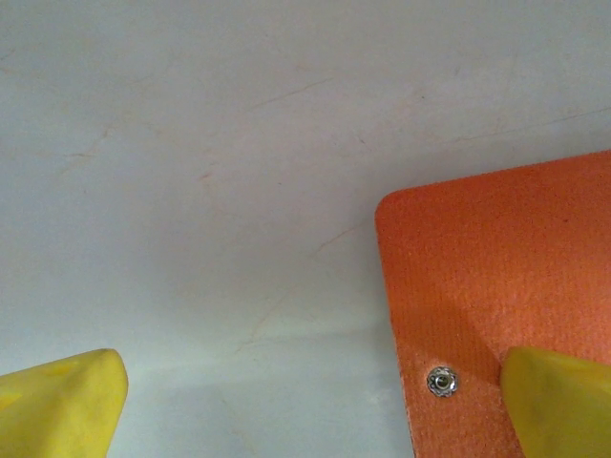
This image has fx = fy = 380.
**Question:** For this image, determine the depth of the spot at 429,156.
A. 0.06 meters B. 0.11 meters
**Answer:** B

**Question:** Looking at this photo, what's the depth of the spot at 49,65?
A. 0.25 meters B. 0.45 meters C. 0.81 meters D. 0.14 meters
**Answer:** D

**Question:** Need depth of the spot at 191,140 from the camera.
A. 0.13 meters B. 0.21 meters
**Answer:** A

**Question:** The spot at 191,140 to the spot at 429,156, how far?
A. 0.02 meters B. 0.04 meters C. 0.14 meters D. 0.08 meters
**Answer:** D

**Question:** Find the depth of the spot at 398,426.
A. 0.12 meters B. 0.20 meters
**Answer:** A

